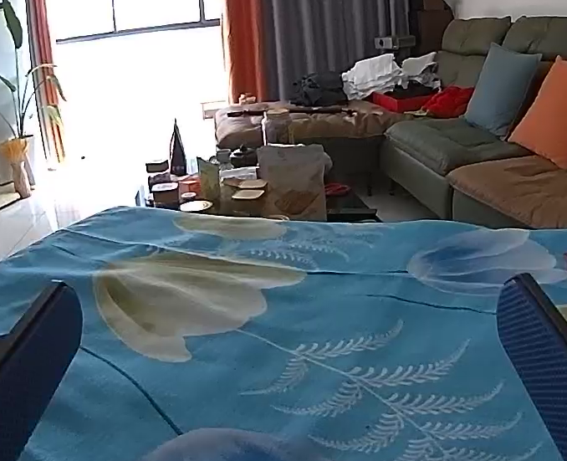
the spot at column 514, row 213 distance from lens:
1.29 metres
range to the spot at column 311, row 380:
0.27 metres
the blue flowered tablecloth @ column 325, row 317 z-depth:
0.33 metres
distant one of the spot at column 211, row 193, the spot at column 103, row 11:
The spot at column 103, row 11
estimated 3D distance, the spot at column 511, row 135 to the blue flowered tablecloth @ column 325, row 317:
1.77 metres
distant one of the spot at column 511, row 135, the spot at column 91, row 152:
The spot at column 91, row 152
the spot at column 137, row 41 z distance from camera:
3.64 metres
